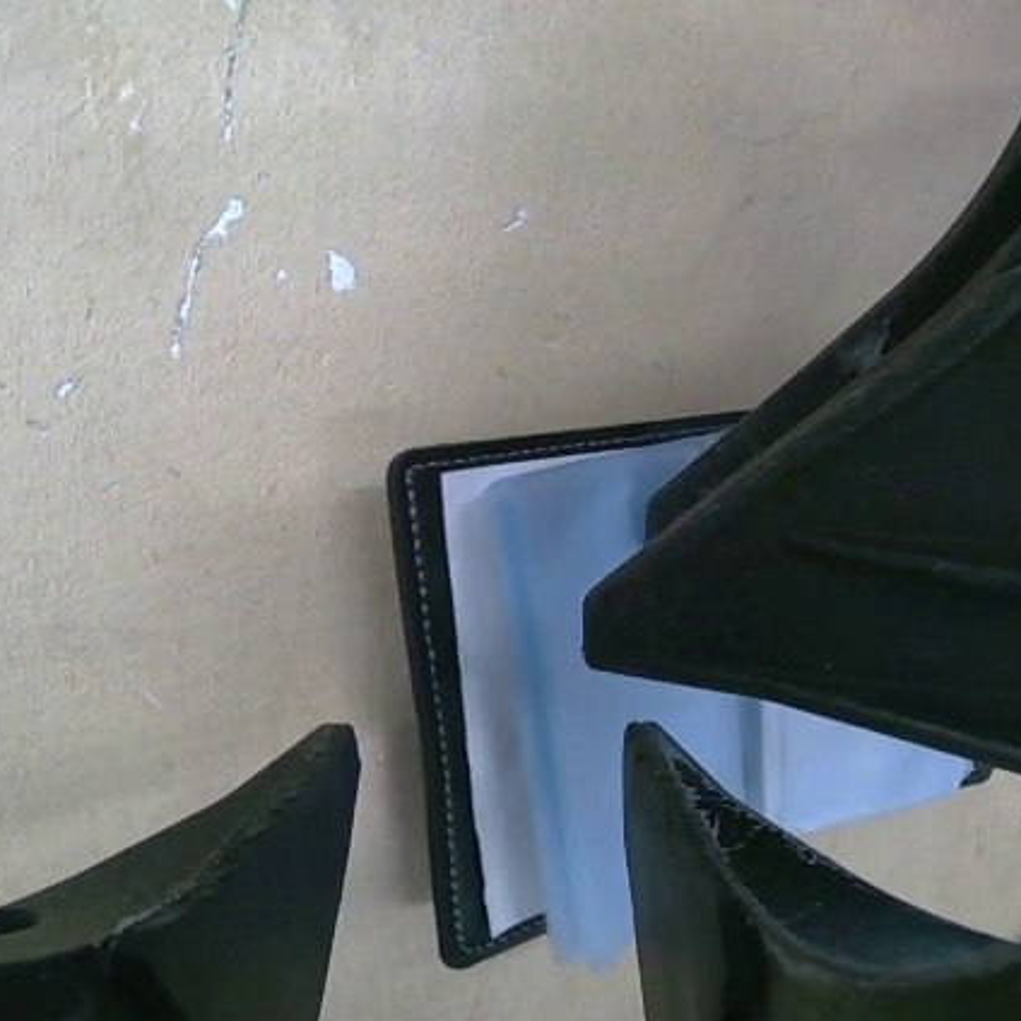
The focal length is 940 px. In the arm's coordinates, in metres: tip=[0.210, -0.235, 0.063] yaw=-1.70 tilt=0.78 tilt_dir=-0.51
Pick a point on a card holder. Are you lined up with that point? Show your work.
Card holder: pixel (482, 699)
Where the gripper would land if lowered vertically: (428, 690)
Error right in the image: about 0.012 m
Error up in the image: about -0.004 m
Image right, in the arm's axes = (cos(yaw), sin(yaw)) = (cos(-1.70), sin(-1.70)) = (-0.129, -0.992)
Image up, in the arm's axes = (-sin(yaw), cos(yaw)) = (0.992, -0.129)
Move = error right * image right + error up * image up = 0.012 * (-0.129, -0.992) + (-0.004) * (0.992, -0.129) = (-0.006, -0.011) m
New position = tip + move = (0.210, -0.235) + (-0.006, -0.011) = (0.204, -0.246) m
Distance to move = sqrt((-0.006)^2 + (-0.011)^2) = 0.013 m
Lined up (within 0.02 m)? 0.013 < 0.02, so yes
